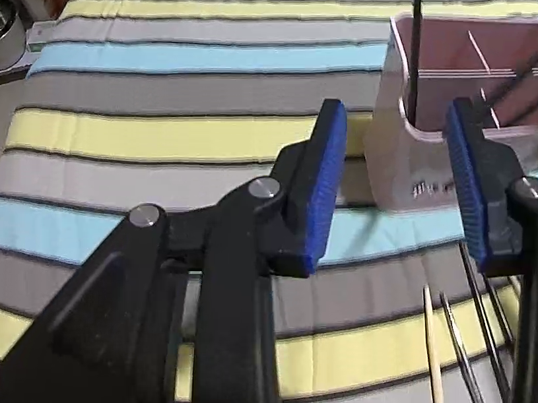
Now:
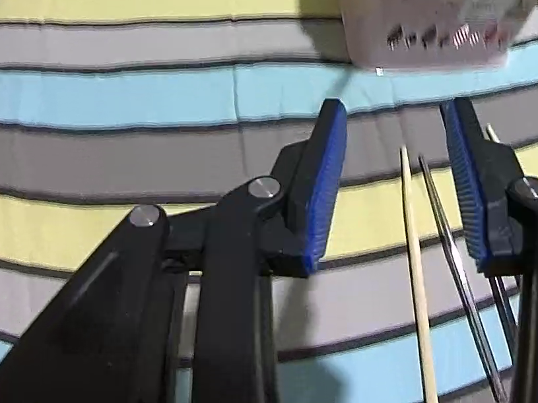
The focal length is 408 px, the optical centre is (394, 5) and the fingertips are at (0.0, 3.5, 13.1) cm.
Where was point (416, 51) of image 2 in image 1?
[438, 195]
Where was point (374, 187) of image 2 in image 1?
[399, 324]
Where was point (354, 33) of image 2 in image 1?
[377, 172]
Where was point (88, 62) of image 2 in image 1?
[117, 204]
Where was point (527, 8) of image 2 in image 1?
out of view
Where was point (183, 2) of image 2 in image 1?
[208, 141]
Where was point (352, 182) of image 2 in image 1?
[378, 320]
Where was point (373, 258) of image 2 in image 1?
[398, 383]
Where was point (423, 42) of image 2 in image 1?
[445, 188]
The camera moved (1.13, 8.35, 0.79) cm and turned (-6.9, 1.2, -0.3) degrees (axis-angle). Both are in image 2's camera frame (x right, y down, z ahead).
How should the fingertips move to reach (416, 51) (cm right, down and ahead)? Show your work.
Same point in image 1: (438, 195)
Lens distortion: too large to triangulate
Depth by eye ~ 32.0 cm
Right of the camera = (x - centre x) * depth / focal length = (416 - 394) * 32.0 / 408 = 1.7 cm
Down from the camera = (y - centre y) * depth / focal length = (51 - 5) * 32.0 / 408 = 3.6 cm
Offset = (right, down, depth) - fingertips = (1.7, 3.6, 32.0) - (0.0, 3.5, 13.1) = (1.7, 0.1, 18.9) cm
Between the fingers? no
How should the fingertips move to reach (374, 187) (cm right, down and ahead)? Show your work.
Same point in image 1: (399, 324)
Lens distortion: too large to triangulate
Depth by eye ~ 24.6 cm
Right of the camera ~ -1.3 cm
Down from the camera ~ 11.9 cm
Offset = (right, down, depth) - fingertips = (-1.3, 11.9, 24.6) - (0.0, 3.5, 13.1) = (-1.3, 8.4, 11.5) cm
Between the fingers? no
